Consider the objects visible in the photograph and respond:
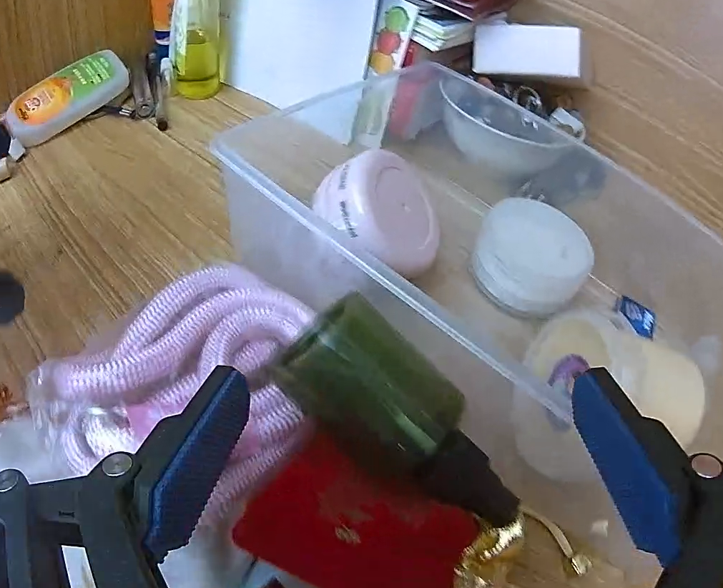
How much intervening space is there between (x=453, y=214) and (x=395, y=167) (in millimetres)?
83

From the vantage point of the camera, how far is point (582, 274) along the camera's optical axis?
208mm

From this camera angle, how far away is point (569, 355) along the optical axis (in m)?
0.155

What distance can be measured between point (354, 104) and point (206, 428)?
18.5 cm

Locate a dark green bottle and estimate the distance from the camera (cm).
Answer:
(374, 390), 12.4 cm

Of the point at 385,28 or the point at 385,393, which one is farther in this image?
the point at 385,28

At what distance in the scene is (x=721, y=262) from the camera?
0.595 ft

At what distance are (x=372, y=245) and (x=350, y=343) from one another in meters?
0.063

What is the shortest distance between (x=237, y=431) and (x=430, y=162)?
24.1cm

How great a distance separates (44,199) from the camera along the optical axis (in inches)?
9.03

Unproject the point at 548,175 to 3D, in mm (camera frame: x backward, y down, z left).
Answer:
(-236, -69, -110)

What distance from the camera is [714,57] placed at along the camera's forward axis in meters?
0.201

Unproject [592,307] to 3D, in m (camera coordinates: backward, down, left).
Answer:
(-0.234, 0.010, -0.135)

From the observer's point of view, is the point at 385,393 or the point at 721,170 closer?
the point at 385,393

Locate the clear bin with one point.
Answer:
[341, 239]

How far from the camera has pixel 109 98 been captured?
0.933 feet

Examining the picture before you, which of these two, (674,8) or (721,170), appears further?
(721,170)

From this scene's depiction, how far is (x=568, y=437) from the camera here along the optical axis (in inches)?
4.57

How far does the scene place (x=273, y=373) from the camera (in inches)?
5.29
